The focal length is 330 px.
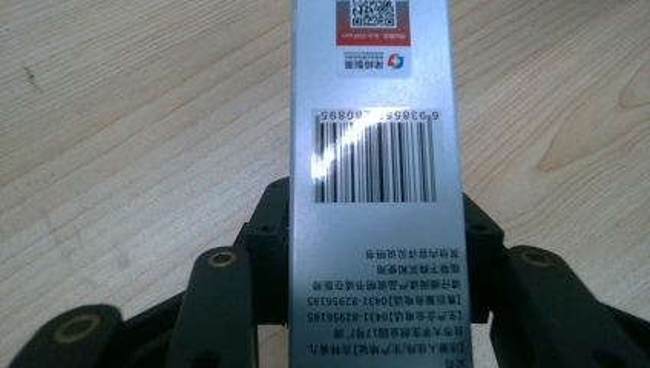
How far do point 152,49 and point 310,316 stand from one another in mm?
158

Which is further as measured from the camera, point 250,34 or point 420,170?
point 250,34

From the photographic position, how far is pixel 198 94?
161 mm

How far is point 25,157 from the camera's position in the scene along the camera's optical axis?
154mm

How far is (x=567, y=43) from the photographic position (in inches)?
6.75

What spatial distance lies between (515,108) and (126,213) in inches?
7.60

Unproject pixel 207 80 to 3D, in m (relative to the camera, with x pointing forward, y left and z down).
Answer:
(0.162, 0.057, -0.051)

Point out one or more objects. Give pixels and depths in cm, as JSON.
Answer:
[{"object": "grey carton", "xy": [376, 190], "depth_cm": 7.0}]

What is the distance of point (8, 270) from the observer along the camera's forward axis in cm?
14.6

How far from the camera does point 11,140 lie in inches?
6.08

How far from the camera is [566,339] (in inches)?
1.97

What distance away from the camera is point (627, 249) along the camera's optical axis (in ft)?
0.509

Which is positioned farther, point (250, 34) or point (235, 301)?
point (250, 34)

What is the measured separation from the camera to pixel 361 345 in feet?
0.213

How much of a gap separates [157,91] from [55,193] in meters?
0.066

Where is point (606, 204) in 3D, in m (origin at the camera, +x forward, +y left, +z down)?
(0.158, -0.135, 0.010)

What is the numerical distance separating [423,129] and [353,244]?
2.9 cm
